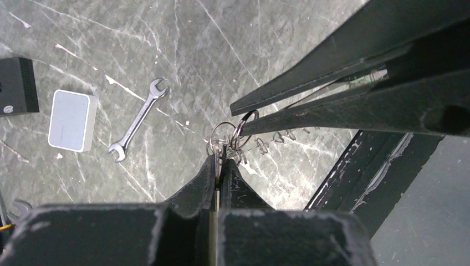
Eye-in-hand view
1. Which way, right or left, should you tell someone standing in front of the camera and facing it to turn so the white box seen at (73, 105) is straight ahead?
Right
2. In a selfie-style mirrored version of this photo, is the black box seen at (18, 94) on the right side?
Yes
